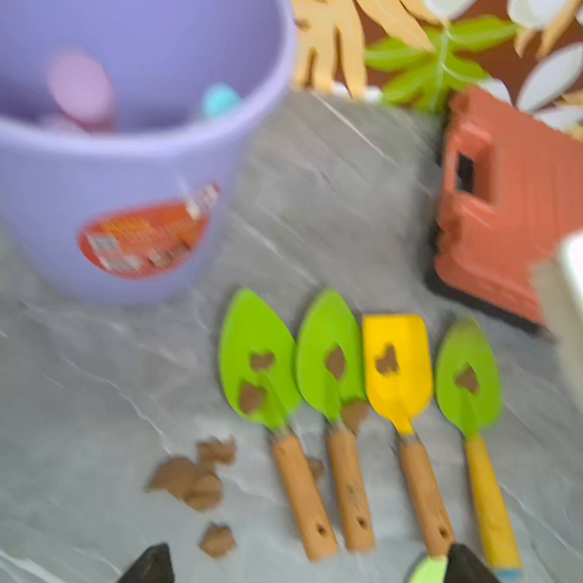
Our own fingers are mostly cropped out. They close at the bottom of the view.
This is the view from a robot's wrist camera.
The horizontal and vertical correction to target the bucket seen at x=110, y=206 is 0.10 meters left and 0.06 meters up.
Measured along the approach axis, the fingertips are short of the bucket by 0.14 meters.
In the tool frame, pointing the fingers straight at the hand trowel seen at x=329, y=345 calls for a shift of 0.02 meters right and 0.07 meters down.
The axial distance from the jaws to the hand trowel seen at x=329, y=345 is 0.25 meters.
